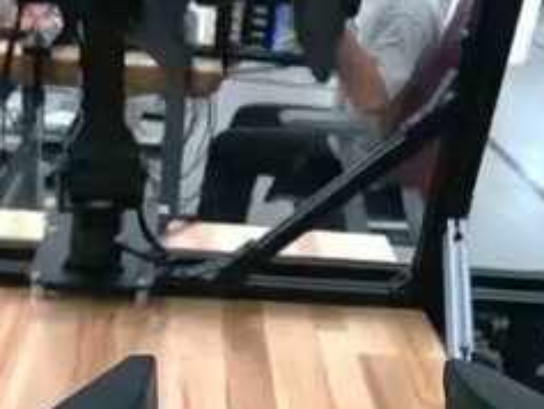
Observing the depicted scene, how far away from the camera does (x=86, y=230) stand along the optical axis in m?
0.77

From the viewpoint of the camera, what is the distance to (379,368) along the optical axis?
0.72m

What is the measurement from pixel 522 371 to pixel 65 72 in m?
1.27

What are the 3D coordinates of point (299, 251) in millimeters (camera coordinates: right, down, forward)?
(33, 60, 923)

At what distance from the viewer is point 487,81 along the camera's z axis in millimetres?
731

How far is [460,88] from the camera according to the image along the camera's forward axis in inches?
28.96

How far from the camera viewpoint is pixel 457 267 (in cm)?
77.6

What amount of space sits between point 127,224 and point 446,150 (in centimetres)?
36.0

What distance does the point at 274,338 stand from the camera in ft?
2.45

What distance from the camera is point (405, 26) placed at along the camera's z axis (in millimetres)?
1790

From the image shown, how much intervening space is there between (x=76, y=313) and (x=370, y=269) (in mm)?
342

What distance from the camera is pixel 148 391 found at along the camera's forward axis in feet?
0.31

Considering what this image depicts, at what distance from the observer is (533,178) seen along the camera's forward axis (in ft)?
12.57

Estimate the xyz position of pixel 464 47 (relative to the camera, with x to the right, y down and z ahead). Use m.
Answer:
(0.182, -0.148, 0.727)

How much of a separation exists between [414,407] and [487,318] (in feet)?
0.71

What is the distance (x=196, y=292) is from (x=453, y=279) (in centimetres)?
27.3

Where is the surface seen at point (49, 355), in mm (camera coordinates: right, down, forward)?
(-207, 140, 675)

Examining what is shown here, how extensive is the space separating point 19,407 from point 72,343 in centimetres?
10.5
